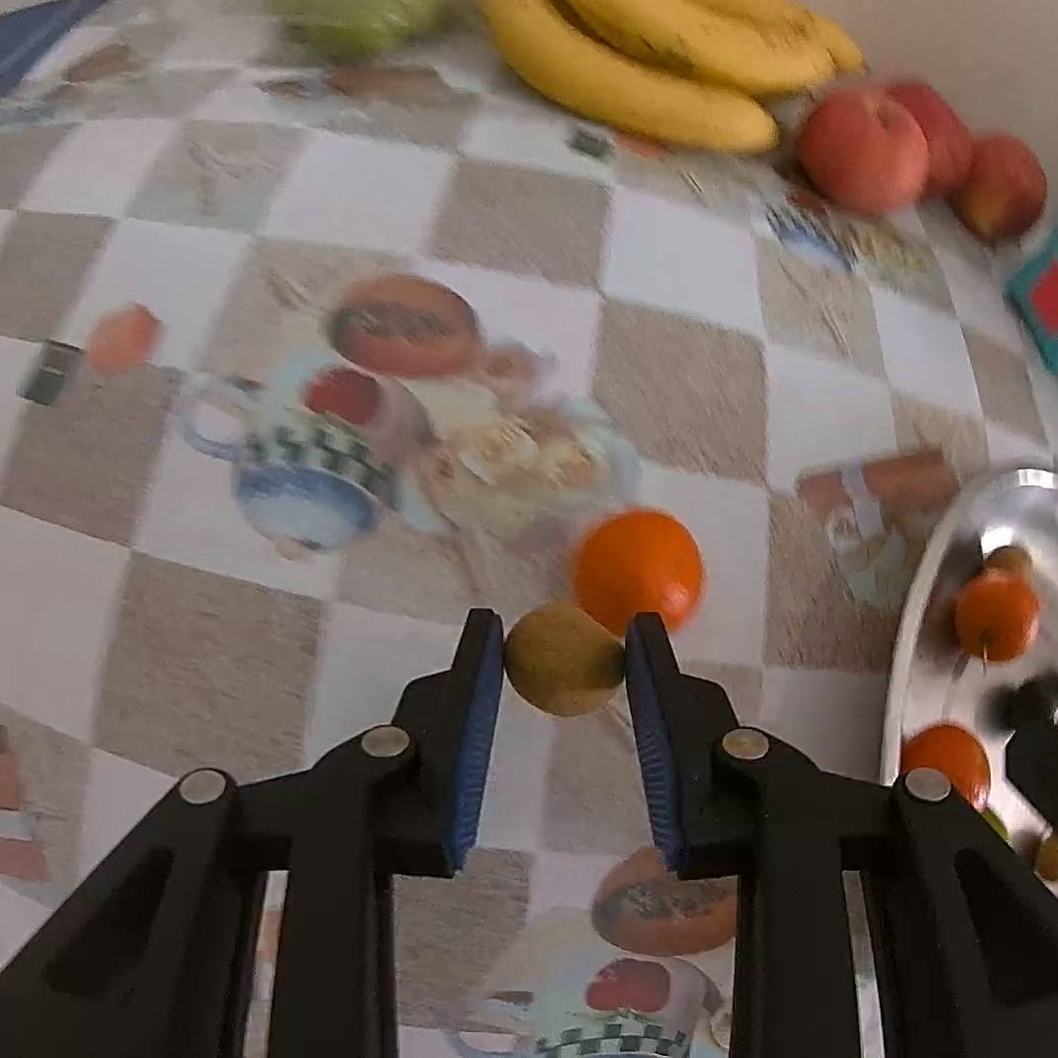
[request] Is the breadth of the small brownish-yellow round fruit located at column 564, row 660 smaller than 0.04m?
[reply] Yes.
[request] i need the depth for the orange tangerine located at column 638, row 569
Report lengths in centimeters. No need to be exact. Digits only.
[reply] 15
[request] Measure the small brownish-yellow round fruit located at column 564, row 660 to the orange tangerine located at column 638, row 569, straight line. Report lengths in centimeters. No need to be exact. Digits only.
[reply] 4
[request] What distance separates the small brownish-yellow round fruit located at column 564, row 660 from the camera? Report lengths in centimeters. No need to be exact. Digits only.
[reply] 12
